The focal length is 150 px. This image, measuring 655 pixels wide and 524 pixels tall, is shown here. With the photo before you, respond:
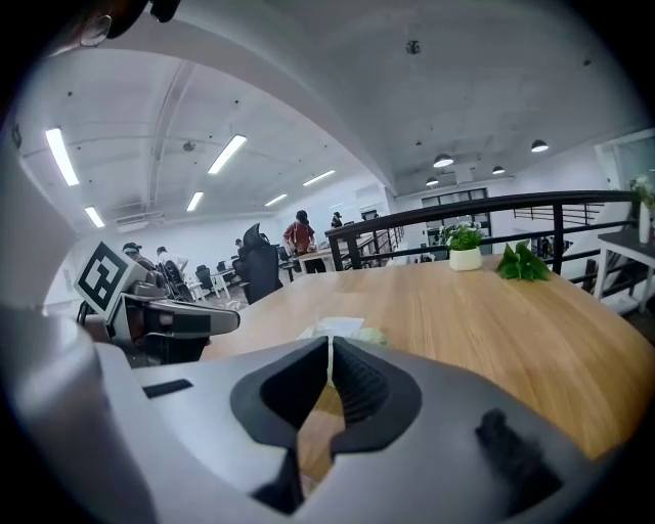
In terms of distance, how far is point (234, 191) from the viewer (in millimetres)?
4864

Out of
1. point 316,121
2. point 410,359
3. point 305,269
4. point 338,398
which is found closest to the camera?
point 410,359

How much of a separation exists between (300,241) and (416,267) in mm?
2108

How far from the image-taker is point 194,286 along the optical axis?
8.369 feet

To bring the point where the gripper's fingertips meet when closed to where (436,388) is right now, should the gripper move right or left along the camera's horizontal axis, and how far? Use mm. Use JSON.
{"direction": "right", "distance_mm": 45}

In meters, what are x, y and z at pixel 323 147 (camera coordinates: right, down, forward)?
(-0.205, -3.383, 3.988)

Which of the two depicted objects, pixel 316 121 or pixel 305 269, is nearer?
pixel 316 121

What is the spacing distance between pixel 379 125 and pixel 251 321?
405.2 centimetres

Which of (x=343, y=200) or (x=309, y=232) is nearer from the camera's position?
(x=309, y=232)

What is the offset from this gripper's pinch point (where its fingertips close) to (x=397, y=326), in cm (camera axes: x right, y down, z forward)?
(15.8, 9.5, 21.3)

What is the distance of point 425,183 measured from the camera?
16.275 ft

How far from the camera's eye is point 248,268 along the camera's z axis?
1.24 m

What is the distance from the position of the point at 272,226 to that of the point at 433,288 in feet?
20.39

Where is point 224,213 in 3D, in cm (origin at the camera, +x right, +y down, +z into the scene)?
(-396.8, -180.8, 498.8)

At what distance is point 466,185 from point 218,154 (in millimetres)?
7992

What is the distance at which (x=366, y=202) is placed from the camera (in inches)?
203.32

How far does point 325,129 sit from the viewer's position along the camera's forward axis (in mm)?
1439

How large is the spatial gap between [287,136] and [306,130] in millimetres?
499

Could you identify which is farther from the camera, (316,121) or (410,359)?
(316,121)

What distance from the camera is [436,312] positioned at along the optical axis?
0.32 metres

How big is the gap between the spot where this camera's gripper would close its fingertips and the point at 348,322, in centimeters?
20.7

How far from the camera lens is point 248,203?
550.9cm

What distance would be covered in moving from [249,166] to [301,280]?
4658 mm

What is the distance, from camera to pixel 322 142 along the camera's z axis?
12.239ft

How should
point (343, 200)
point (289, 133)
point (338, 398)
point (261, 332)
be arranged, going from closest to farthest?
point (338, 398)
point (261, 332)
point (289, 133)
point (343, 200)

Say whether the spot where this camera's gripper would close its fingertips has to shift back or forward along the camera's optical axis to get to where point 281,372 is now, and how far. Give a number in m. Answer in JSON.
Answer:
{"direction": "back", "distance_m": 0.048}

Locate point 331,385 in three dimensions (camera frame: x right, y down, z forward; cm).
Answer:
(0.0, 19.8, 20.9)
